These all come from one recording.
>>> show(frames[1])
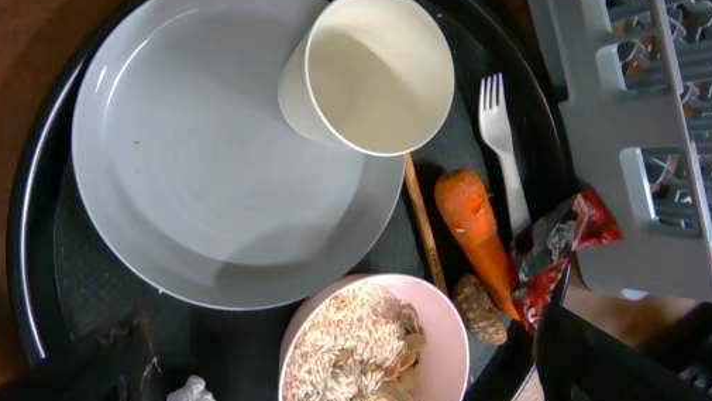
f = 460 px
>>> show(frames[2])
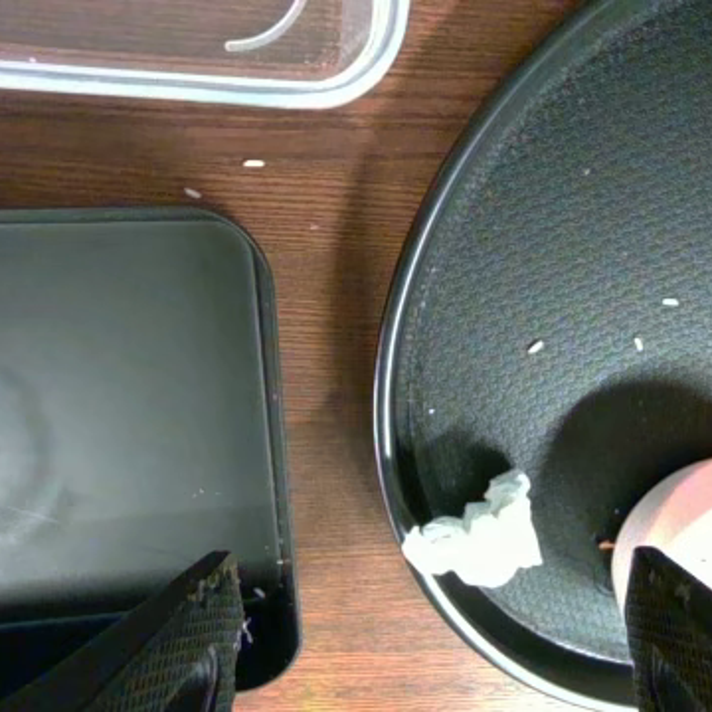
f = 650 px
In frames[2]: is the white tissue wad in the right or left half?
right
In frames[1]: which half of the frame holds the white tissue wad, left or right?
left
